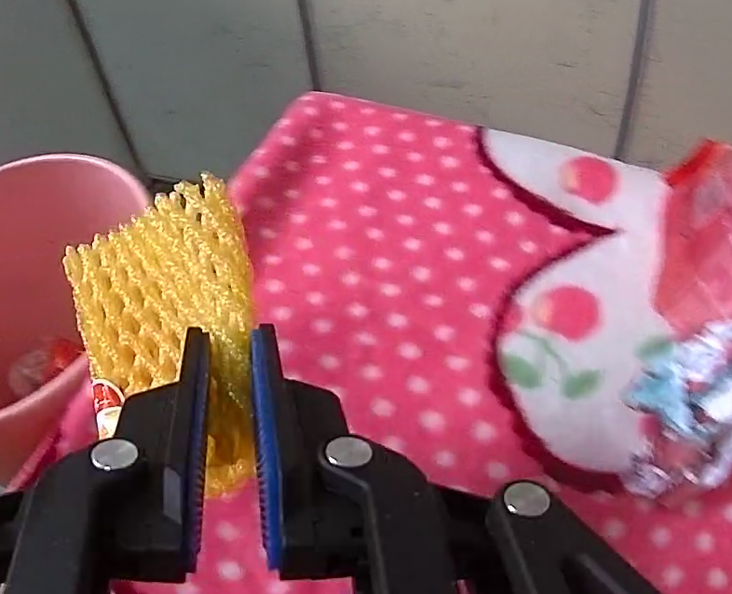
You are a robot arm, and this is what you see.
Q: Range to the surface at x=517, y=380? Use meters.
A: 0.240 meters
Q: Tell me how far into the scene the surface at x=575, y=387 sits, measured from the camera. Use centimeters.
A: 23.5 centimeters
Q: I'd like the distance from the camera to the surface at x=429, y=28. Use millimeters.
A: 597 millimeters
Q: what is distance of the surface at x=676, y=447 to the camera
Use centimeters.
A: 18.6 centimeters
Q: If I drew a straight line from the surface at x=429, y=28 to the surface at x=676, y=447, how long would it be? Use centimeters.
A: 54.4 centimeters
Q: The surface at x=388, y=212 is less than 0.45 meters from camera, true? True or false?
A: true
